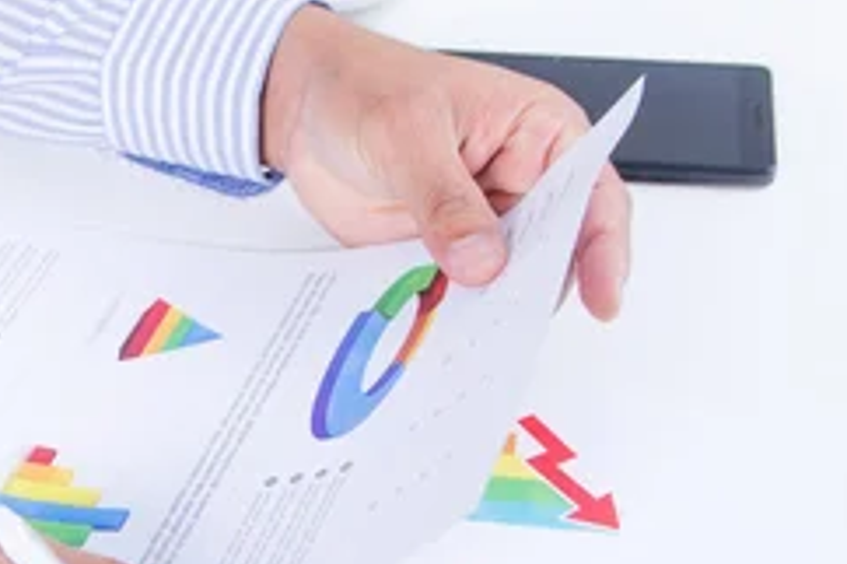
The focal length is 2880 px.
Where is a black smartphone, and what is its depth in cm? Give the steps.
Location: (670, 113)
Edges: (449, 50), (771, 145)
Span in pixels = √((771 − 449)² + (145 − 50)²) = 336 px
Physical span ≈ 12.3 cm
Depth = focal length × physical span ÷ span in pixels = 2880 × 12.3 ÷ 336 = 105.4 cm
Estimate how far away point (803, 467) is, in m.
0.912
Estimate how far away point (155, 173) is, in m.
1.072
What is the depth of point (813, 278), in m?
0.990
